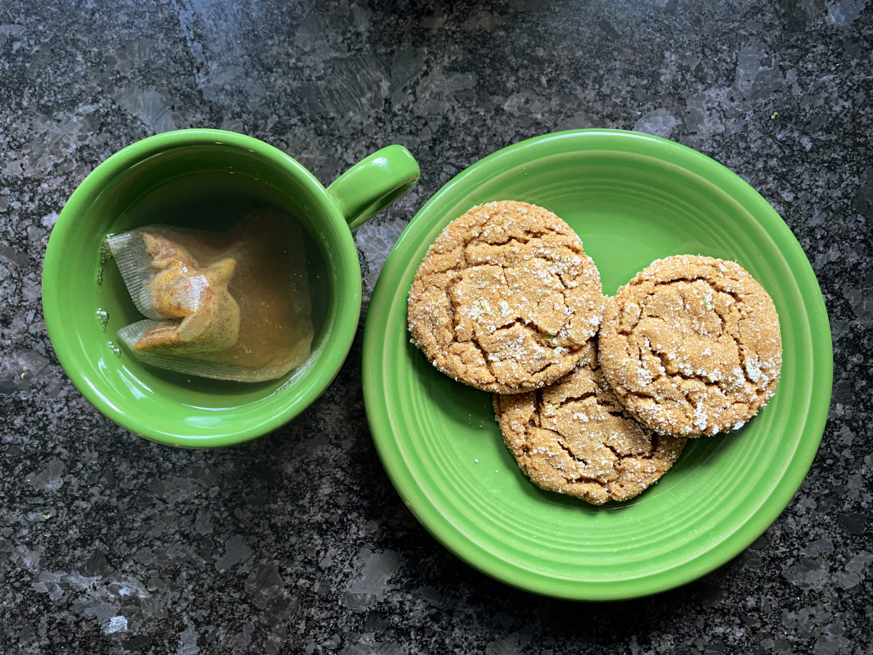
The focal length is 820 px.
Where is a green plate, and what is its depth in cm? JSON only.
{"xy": [622, 242], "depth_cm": 28.8}
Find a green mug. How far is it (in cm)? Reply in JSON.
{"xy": [205, 203], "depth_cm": 25.9}
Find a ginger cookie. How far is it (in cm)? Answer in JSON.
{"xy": [583, 437], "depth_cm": 28.0}
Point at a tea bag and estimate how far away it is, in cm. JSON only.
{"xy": [218, 297], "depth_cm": 25.6}
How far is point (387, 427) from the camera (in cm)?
28.1
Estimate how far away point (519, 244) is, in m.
0.276
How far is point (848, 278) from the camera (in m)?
0.315
